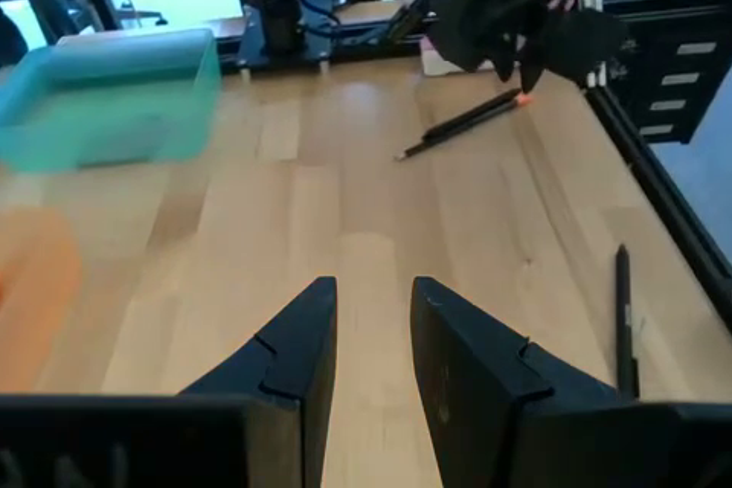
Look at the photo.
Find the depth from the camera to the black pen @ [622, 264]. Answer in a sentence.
As far as I can tell, the black pen @ [622, 264] is 39.8 cm from the camera.
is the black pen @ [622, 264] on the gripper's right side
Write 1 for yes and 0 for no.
1
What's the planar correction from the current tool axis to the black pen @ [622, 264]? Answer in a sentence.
To center the black pen @ [622, 264] on the tool axis, the gripper moves 22.6 cm right and 11.6 cm down.
